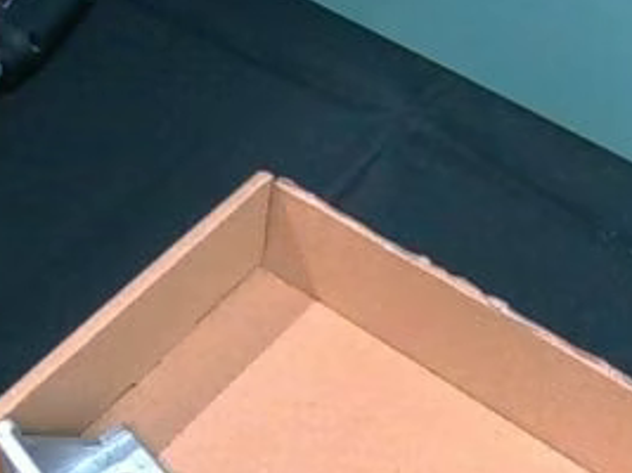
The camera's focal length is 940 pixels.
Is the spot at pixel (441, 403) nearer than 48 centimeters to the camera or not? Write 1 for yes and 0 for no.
1

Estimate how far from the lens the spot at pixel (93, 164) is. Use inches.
That's 13.7 inches.

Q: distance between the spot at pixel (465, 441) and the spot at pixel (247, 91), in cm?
17.2 centimeters or so.

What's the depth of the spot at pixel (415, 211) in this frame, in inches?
The camera is 13.9 inches from the spot at pixel (415, 211).

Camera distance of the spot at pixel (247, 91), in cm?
That's 38.7 centimeters.

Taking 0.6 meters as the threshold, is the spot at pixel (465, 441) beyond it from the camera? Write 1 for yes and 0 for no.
0

